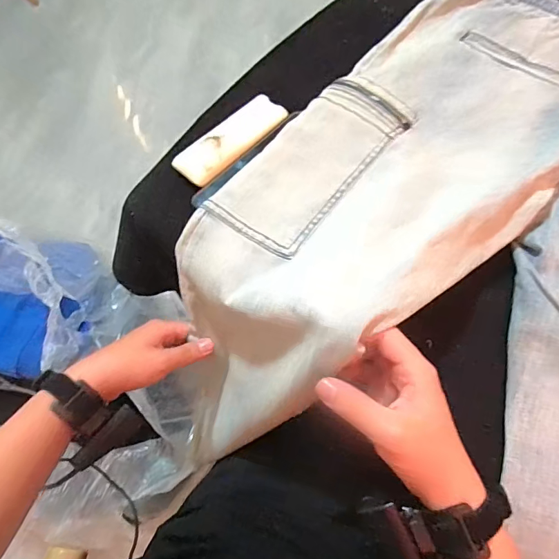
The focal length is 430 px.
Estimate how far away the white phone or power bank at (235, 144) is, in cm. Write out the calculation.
Opposite edges: (183, 176), (274, 103)
Real size ≈ 12.5 cm
Size in the image = √((274 - 183)² + (176 - 103)²) = 117 px
Distance = focal length × real size / size in the image = 430 × 12.5 / 117 = 45.9 cm
